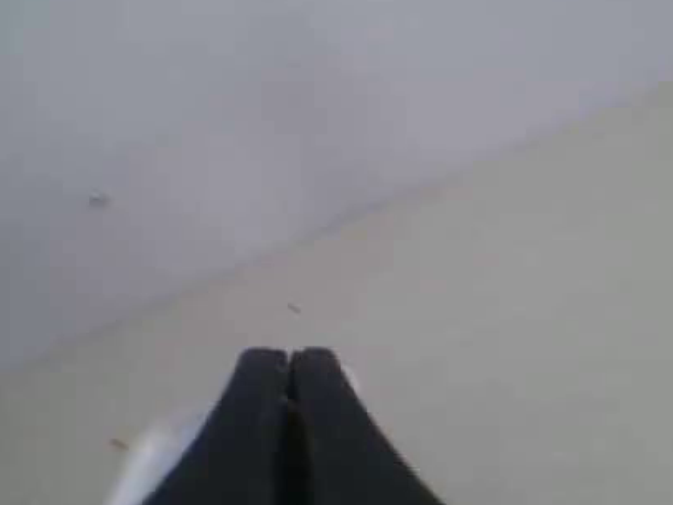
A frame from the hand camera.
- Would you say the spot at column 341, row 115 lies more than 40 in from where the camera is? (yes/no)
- no
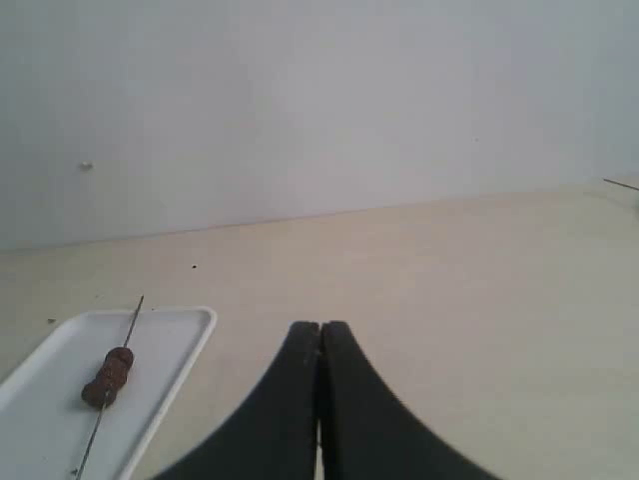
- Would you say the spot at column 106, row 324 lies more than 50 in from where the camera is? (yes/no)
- no
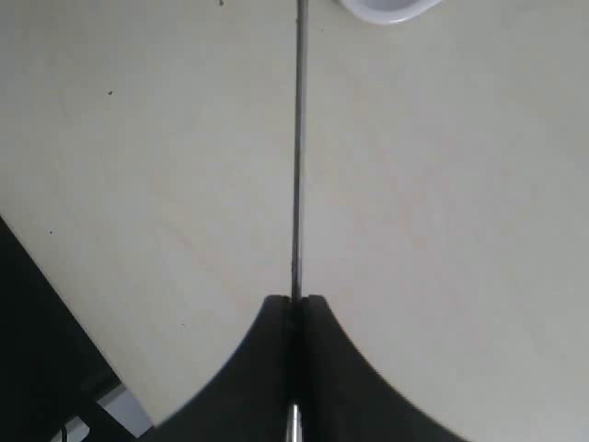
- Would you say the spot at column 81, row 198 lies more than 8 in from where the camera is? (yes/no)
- yes
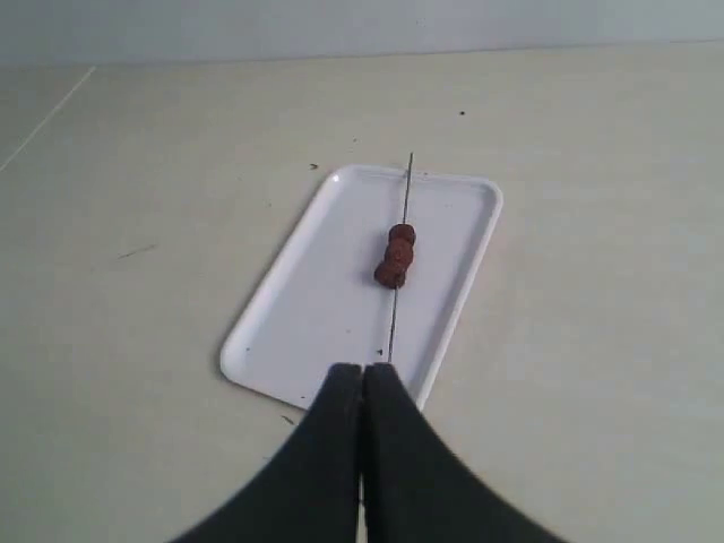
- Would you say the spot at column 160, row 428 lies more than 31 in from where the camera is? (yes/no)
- no
